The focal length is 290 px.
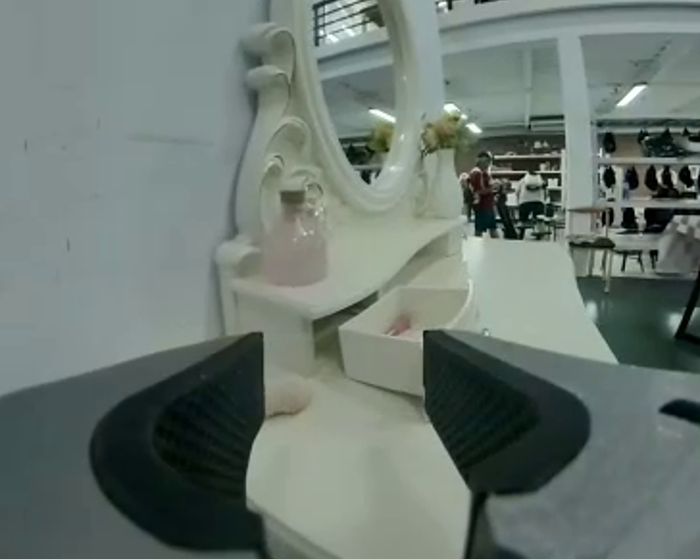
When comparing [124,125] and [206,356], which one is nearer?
[206,356]

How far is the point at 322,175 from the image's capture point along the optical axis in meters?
0.427

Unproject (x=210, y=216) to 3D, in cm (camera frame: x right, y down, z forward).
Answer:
(-16.8, -7.0, 32.2)

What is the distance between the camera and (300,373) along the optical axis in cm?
31.7

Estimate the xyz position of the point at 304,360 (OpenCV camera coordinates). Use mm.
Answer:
(-46, 85, 308)

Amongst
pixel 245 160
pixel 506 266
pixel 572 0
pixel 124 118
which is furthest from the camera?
pixel 572 0

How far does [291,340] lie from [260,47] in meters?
0.364

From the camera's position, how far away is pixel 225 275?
33.6 centimetres

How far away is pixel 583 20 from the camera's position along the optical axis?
1533 millimetres

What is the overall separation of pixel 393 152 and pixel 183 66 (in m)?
0.570

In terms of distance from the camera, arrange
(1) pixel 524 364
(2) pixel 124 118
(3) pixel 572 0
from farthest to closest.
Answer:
(3) pixel 572 0, (2) pixel 124 118, (1) pixel 524 364

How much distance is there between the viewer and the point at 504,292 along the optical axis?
0.506 m

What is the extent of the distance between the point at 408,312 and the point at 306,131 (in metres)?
0.291

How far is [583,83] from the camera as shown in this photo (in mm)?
1805

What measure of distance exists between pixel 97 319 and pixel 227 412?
0.857ft

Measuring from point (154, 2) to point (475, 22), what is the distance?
3.329 metres

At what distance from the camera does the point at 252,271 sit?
13.48 inches

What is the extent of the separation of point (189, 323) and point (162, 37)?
0.332 metres

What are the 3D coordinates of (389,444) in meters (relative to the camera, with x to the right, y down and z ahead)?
(0.031, 0.132, 0.229)

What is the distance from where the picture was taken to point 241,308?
33.9cm

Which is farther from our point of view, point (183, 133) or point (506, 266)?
point (506, 266)

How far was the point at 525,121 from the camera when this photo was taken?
385.9 centimetres

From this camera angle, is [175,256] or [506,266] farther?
[506,266]
